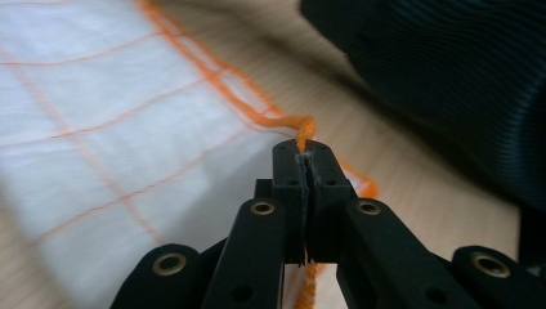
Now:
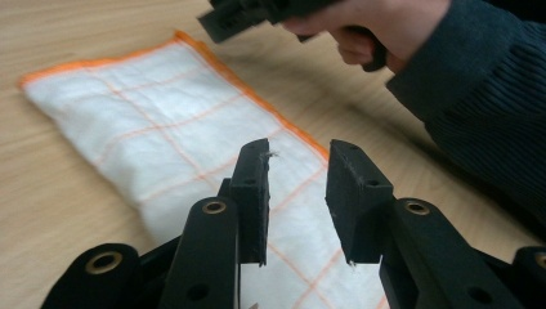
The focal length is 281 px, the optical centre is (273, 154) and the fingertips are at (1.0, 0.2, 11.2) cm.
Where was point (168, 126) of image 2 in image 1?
[35, 65]
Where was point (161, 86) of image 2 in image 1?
[41, 10]
